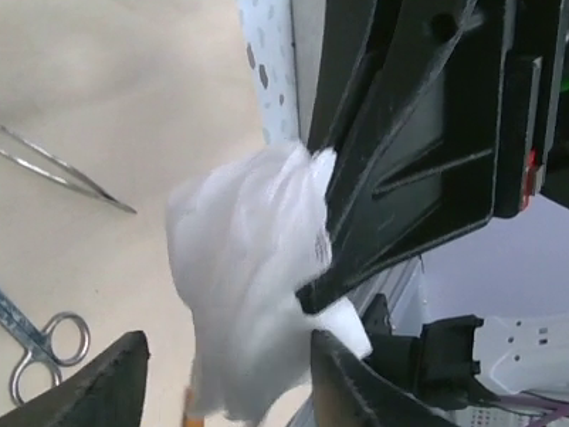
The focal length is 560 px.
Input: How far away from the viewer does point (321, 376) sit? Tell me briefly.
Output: 12.2 centimetres, roughly.
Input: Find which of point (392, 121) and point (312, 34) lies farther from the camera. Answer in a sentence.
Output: Point (312, 34) is further away.
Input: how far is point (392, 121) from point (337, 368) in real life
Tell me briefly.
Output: Straight line: 6.7 centimetres.
